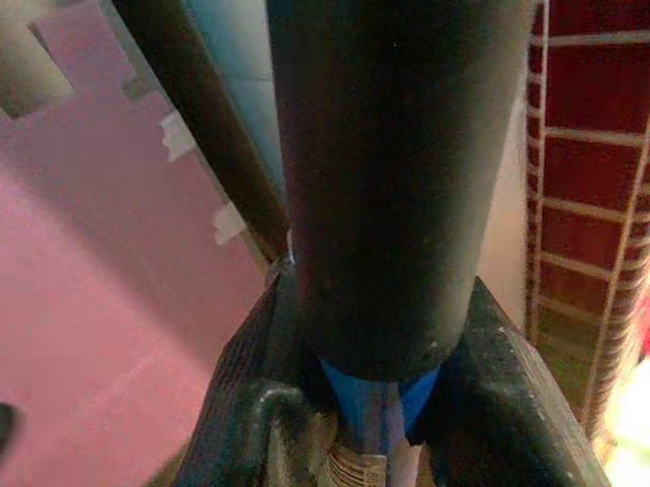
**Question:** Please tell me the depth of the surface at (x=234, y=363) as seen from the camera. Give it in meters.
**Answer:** 0.062

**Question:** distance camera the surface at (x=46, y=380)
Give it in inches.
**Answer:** 13.8

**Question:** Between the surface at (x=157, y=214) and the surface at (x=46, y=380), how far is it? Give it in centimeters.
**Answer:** 16.7

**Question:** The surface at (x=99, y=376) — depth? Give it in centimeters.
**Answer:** 38.1

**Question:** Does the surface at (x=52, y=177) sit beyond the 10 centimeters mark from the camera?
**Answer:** Yep

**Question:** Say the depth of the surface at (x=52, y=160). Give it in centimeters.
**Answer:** 31.2

